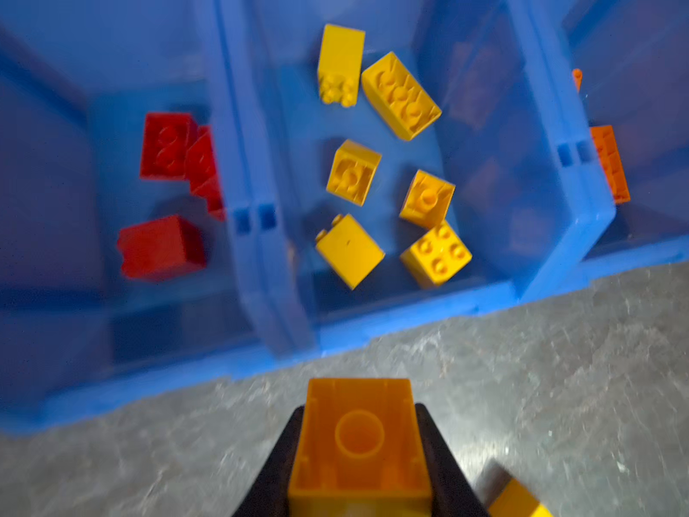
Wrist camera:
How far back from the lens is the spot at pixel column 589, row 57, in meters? Approx. 0.25 meters.
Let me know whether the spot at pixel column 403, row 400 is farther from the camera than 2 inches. Yes.
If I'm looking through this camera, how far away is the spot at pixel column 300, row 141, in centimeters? Approx. 24 centimeters.
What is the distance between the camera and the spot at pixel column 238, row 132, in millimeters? Approx. 131 millimeters.
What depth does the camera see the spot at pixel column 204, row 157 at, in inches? Approx. 8 inches.
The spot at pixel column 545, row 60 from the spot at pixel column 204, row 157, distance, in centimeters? Approx. 21 centimeters.
